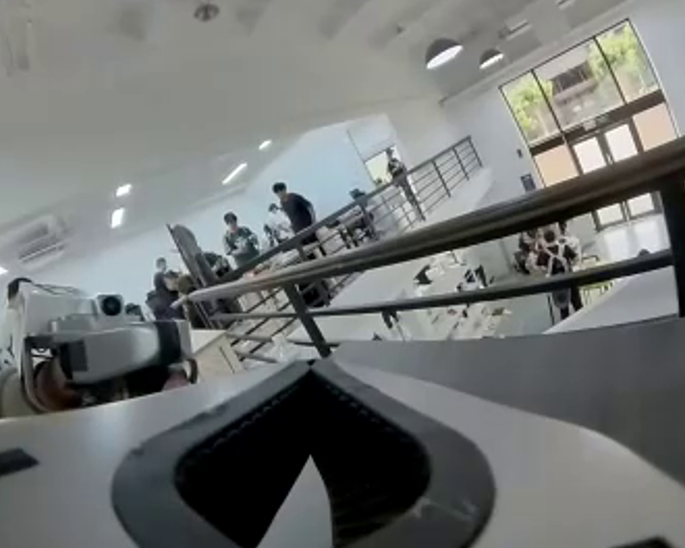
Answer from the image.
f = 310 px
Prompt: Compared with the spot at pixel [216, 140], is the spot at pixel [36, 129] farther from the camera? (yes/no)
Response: No.

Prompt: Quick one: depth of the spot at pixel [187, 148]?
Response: Roughly 2.70 metres.

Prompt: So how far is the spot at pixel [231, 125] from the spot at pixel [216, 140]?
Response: Roughly 0.28 metres.

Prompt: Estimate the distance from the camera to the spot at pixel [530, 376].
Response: Roughly 0.58 metres.

